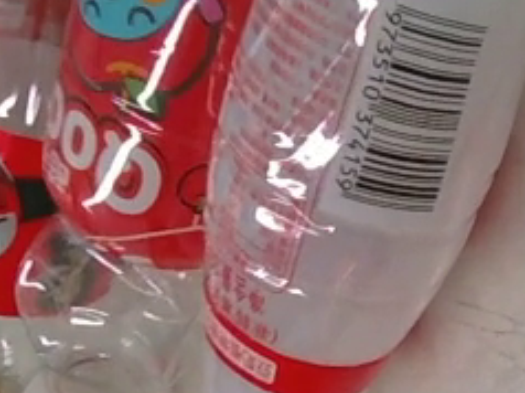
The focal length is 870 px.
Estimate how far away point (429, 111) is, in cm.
14.4
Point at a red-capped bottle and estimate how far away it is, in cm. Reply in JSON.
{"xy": [356, 87], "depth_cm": 14.4}
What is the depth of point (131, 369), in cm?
24.3
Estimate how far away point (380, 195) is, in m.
0.153
